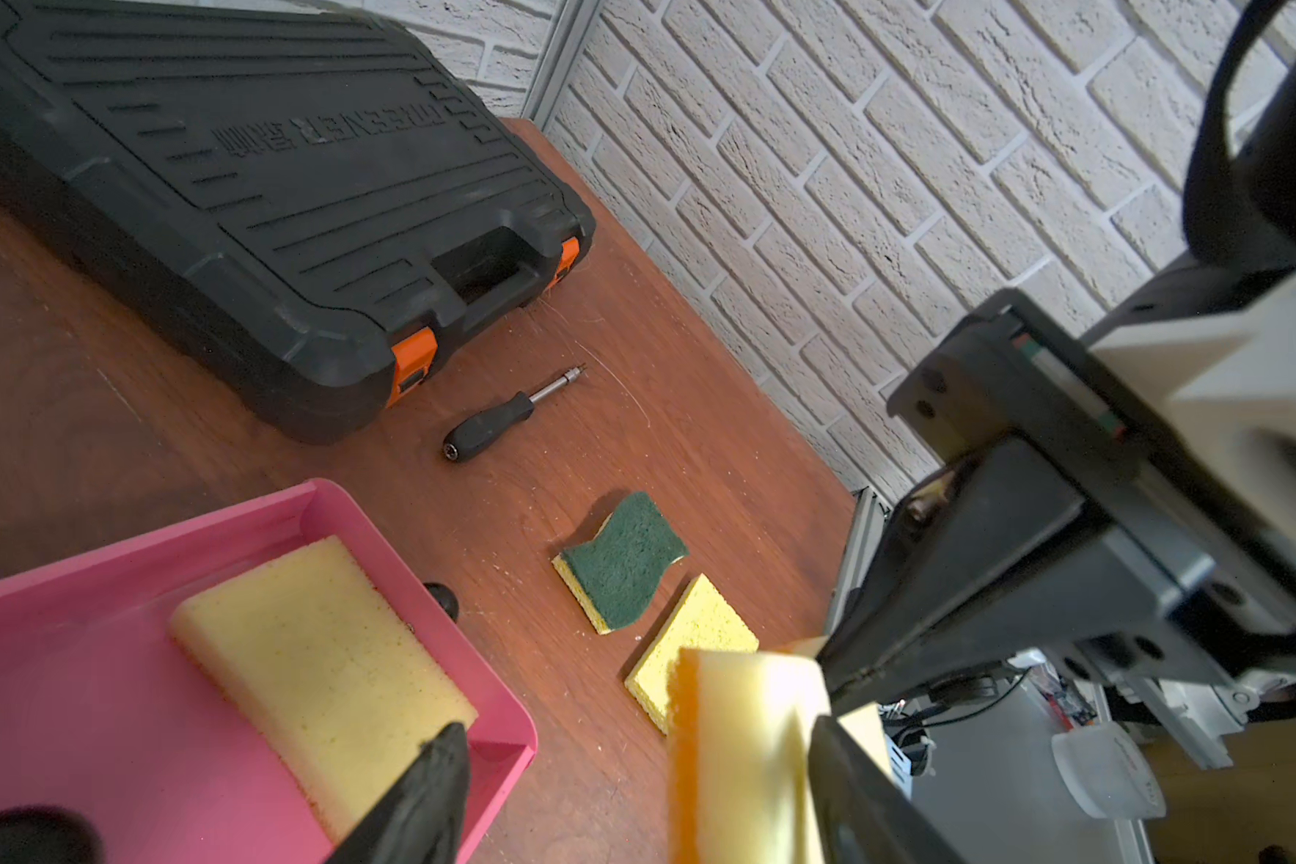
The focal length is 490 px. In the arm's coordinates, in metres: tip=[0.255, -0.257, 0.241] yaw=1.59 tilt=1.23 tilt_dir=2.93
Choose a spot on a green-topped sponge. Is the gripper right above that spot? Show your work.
Green-topped sponge: at (613, 570)
Spot straight below the gripper: (390, 833)
Error right in the image ≈ 0.109 m
Error up in the image ≈ 0.155 m
Image right, in the arm's axes = (cos(yaw), sin(yaw)) = (cos(1.59), sin(1.59)) = (-0.019, 1.000)
Image up, in the arm's axes = (-sin(yaw), cos(yaw)) = (-1.000, -0.019)
Move = error right × image right + error up × image up = 0.109 × (-0.019, 1.000) + 0.155 × (-1.000, -0.019) = (-0.157, 0.106) m
Target = tip + move = (0.255, -0.257) + (-0.157, 0.106) = (0.098, -0.151) m
Distance to move = √((-0.157)² + 0.106²) = 0.189 m
Lined up (within 0.02 m)? 0.189 ≥ 0.02, so no
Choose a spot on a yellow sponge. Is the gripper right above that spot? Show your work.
Yellow sponge: at (706, 625)
Spot straight below the gripper: (390, 833)
Error right in the image ≈ 0.204 m
Error up in the image ≈ 0.138 m
Image right, in the arm's axes = (cos(yaw), sin(yaw)) = (cos(1.59), sin(1.59)) = (-0.019, 1.000)
Image up, in the arm's axes = (-sin(yaw), cos(yaw)) = (-1.000, -0.019)
Move = error right × image right + error up × image up = 0.204 × (-0.019, 1.000) + 0.138 × (-1.000, -0.019) = (-0.142, 0.201) m
Target = tip + move = (0.255, -0.257) + (-0.142, 0.201) = (0.113, -0.056) m
Distance to move = √((-0.142)² + 0.201²) = 0.246 m
Lined up (within 0.02 m)? 0.246 ≥ 0.02, so no
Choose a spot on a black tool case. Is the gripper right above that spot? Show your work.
Black tool case: at (261, 166)
Spot straight below the gripper: (390, 833)
Error right in the image ≈ -0.184 m
Error up in the image ≈ 0.300 m
Image right, in the arm's axes = (cos(yaw), sin(yaw)) = (cos(1.59), sin(1.59)) = (-0.019, 1.000)
Image up, in the arm's axes = (-sin(yaw), cos(yaw)) = (-1.000, -0.019)
Move = error right × image right + error up × image up = -0.184 × (-0.019, 1.000) + 0.300 × (-1.000, -0.019) = (-0.297, -0.190) m
Target = tip + move = (0.255, -0.257) + (-0.297, -0.190) = (-0.042, -0.447) m
Distance to move = √((-0.297)² + (-0.190)²) = 0.353 m
Lined up (within 0.02 m)? 0.353 ≥ 0.02, so no
